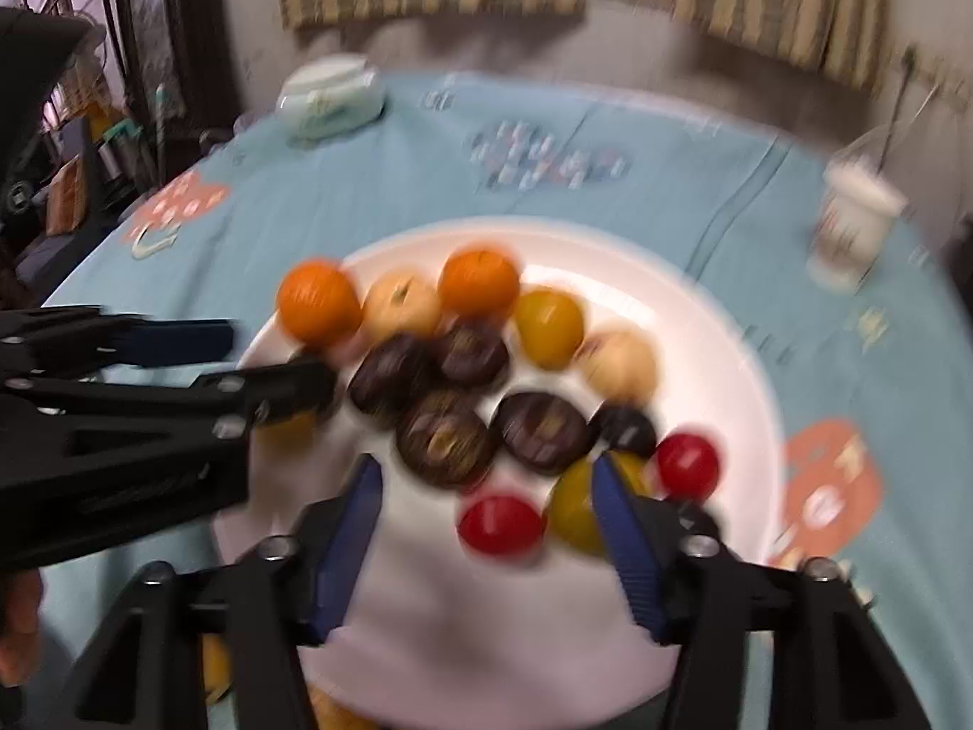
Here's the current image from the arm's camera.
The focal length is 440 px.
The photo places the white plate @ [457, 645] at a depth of 13.9cm.
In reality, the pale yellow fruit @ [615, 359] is 3.8cm wide.
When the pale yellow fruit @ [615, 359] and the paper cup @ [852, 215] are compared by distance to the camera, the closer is the pale yellow fruit.
